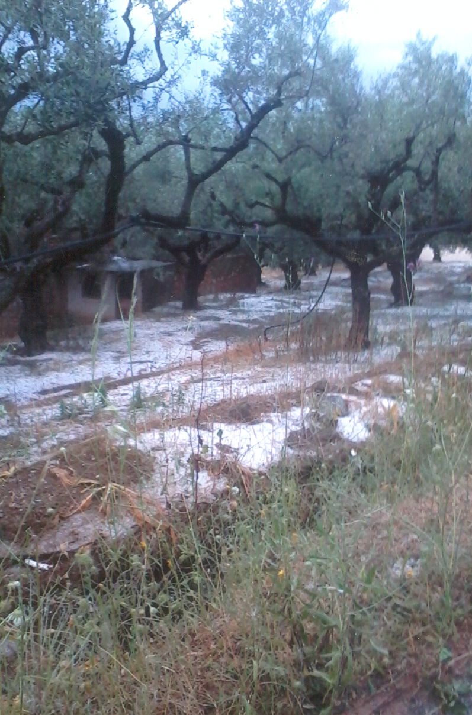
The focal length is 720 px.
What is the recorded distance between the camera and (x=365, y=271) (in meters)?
8.89

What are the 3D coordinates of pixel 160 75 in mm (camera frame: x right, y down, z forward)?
(-703, -2614, 6699)

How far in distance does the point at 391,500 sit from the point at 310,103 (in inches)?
227

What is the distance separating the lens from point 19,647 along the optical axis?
2.32 meters

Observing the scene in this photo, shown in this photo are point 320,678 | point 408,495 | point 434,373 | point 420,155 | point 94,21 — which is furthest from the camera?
point 420,155

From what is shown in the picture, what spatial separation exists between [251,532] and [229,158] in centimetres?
531

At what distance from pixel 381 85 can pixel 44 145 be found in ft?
13.0

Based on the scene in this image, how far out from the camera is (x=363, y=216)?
867 cm

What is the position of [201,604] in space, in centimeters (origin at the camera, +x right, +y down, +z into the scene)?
(-13, 94, 274)

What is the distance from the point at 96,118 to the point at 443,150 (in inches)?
178

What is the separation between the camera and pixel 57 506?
369 centimetres

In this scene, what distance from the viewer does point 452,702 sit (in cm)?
236

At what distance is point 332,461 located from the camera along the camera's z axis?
4.07 metres

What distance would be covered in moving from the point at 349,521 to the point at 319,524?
0.40 meters

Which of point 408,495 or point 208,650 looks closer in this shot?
point 208,650

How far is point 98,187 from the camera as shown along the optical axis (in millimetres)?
7141

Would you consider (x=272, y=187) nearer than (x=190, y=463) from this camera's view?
No

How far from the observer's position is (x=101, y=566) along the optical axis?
135 inches

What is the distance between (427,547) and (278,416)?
1933 mm

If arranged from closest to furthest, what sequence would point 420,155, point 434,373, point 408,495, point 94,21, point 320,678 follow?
point 320,678, point 408,495, point 434,373, point 94,21, point 420,155

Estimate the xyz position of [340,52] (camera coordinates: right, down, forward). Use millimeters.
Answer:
(1099, -3203, 7570)

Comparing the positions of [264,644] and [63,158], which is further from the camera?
[63,158]

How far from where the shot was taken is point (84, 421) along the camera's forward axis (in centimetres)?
436
